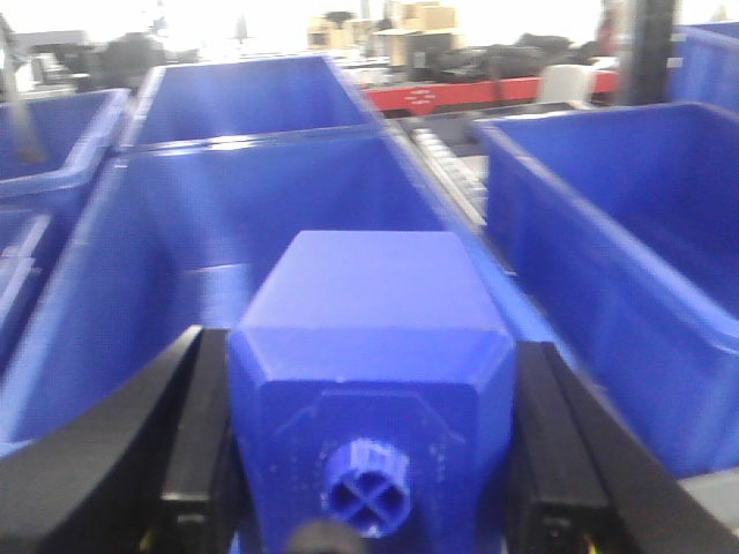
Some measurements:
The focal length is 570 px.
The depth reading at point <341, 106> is 1.008 m.
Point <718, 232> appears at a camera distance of 0.792 m.
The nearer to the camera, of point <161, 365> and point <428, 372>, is point <428, 372>.
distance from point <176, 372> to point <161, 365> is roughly 0.004 m
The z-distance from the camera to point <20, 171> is 0.886 m.
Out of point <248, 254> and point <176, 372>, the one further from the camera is point <248, 254>.
